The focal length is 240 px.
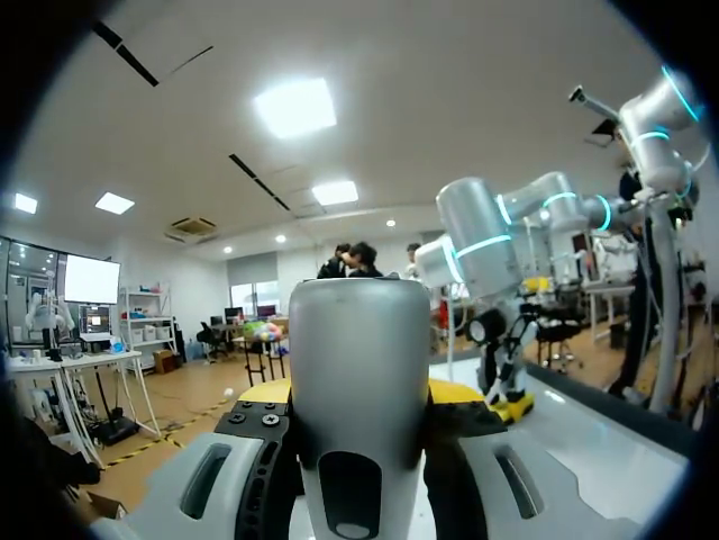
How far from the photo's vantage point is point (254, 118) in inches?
62.50

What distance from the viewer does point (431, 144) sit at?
2.383m

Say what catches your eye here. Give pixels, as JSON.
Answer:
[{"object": "grey cylindrical probe", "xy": [360, 333]}]

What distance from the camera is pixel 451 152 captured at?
8.328 feet

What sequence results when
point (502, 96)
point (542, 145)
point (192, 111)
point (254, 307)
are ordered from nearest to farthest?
1. point (192, 111)
2. point (502, 96)
3. point (542, 145)
4. point (254, 307)

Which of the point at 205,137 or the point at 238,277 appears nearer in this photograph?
the point at 205,137

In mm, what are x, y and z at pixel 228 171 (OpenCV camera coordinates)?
(-1593, -1245, 2247)

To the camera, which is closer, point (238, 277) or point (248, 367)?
point (248, 367)

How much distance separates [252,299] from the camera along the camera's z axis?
5003mm

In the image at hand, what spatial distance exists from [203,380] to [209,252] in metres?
2.973

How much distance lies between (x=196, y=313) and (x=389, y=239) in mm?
4647

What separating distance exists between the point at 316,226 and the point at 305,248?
2.936ft

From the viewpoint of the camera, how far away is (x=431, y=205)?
4.130 metres

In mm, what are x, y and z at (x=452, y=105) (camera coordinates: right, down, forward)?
(825, -1641, 1709)

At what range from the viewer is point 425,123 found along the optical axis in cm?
200.4

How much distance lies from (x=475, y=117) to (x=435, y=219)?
9.651 ft

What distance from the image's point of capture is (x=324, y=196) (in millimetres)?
3384

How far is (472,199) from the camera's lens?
12.95 inches
